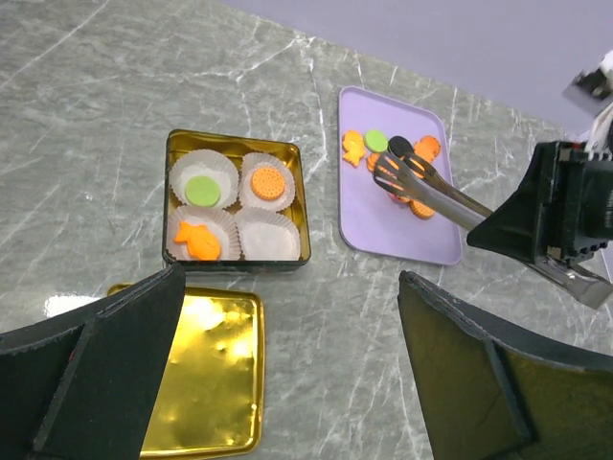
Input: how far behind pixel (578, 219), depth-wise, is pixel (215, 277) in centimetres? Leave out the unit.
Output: 17.1
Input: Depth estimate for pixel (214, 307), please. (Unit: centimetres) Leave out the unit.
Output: 44.4
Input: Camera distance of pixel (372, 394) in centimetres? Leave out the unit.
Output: 47.9
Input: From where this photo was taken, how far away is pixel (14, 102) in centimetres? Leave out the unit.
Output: 44.8
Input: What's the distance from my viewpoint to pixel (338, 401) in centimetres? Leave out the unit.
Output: 46.0
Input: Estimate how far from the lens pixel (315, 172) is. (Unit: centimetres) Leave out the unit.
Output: 57.5
